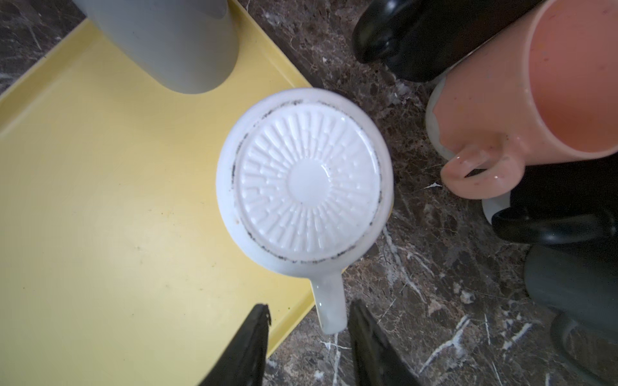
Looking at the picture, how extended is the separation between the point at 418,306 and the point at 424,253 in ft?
0.160

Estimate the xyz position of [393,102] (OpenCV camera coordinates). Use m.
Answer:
(0.080, -0.078, 0.204)

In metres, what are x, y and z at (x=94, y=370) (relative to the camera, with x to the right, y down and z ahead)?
(-0.174, 0.136, 0.174)

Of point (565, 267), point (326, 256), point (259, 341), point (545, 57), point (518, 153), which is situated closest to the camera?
point (259, 341)

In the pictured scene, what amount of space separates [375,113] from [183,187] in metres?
0.179

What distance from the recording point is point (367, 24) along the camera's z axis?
0.453 feet

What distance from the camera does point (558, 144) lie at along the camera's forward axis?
0.117 metres

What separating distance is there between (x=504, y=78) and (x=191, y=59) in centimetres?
19.3

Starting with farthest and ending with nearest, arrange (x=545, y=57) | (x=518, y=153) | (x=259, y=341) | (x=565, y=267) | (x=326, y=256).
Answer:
(x=565, y=267), (x=545, y=57), (x=518, y=153), (x=326, y=256), (x=259, y=341)

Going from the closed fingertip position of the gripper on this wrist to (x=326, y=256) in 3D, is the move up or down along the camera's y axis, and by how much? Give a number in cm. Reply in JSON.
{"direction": "up", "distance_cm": 2.0}

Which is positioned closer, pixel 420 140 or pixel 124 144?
pixel 124 144

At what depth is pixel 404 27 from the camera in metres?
0.156

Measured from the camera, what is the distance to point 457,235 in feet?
0.699

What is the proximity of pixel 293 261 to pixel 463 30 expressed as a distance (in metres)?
0.172

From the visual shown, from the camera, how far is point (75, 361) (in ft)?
0.567

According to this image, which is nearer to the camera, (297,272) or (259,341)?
(259,341)

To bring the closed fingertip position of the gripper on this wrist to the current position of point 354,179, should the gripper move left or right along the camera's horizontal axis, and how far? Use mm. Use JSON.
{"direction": "right", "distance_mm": 24}

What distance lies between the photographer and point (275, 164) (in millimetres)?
102

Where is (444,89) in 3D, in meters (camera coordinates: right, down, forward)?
(0.108, -0.075, 0.172)

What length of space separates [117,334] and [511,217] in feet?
1.030

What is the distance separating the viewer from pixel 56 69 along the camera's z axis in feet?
0.539

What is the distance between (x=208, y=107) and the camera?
18.1 centimetres

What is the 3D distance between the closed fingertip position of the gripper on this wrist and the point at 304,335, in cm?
12.5

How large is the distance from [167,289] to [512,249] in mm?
329

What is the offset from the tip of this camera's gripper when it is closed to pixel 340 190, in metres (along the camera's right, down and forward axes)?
(0.017, -0.050, 0.012)

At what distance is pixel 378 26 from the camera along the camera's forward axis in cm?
13.5

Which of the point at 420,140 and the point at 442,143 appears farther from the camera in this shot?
the point at 420,140
